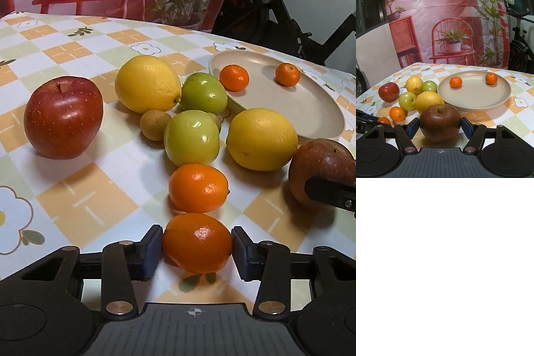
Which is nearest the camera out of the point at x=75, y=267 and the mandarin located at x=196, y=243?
the point at x=75, y=267
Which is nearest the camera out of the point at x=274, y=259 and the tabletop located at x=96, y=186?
the point at x=274, y=259
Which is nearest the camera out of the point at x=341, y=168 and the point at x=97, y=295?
the point at x=97, y=295
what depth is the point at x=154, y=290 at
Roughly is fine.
around 151 mm
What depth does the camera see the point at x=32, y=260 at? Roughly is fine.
around 143 mm
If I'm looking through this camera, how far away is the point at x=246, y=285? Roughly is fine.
around 164 mm
